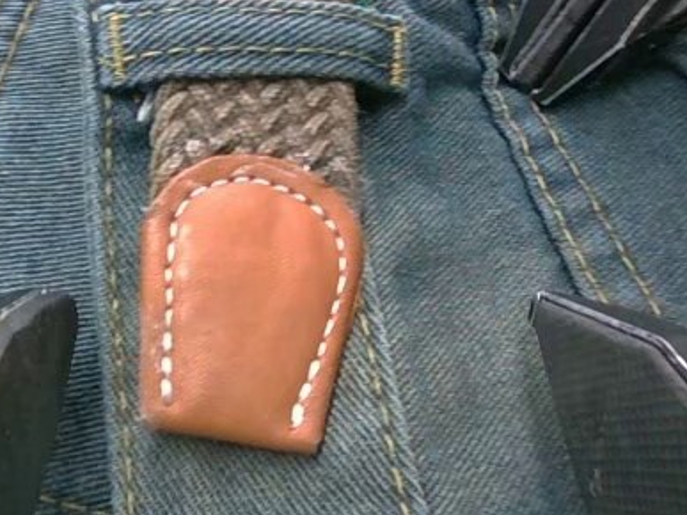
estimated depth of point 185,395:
8.6 centimeters
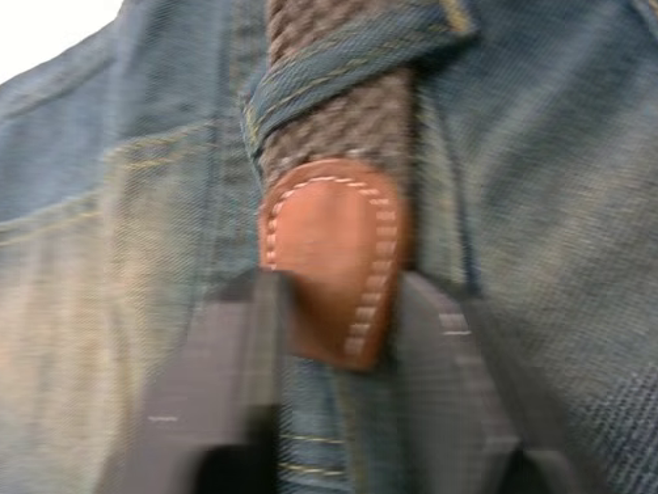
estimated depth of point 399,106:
10.1 centimeters
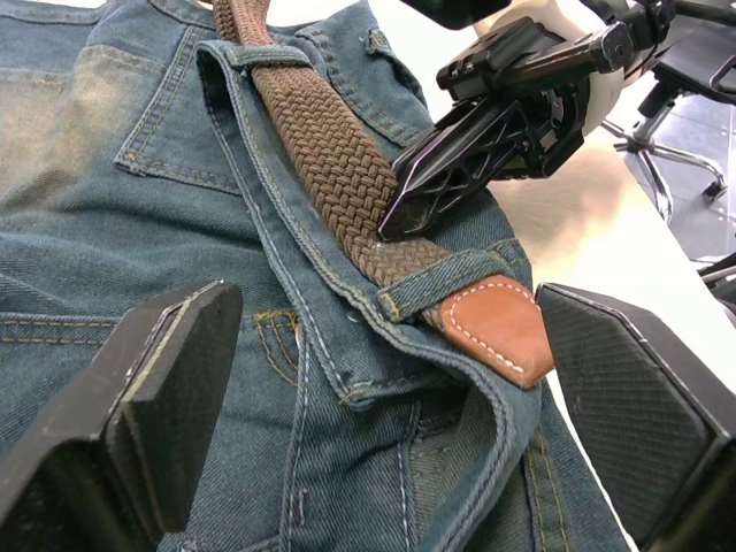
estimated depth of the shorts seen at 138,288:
15.8 centimeters
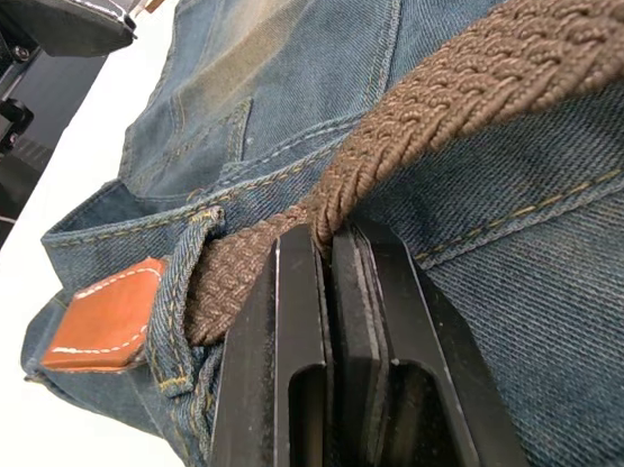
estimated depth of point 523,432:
7.4 centimeters
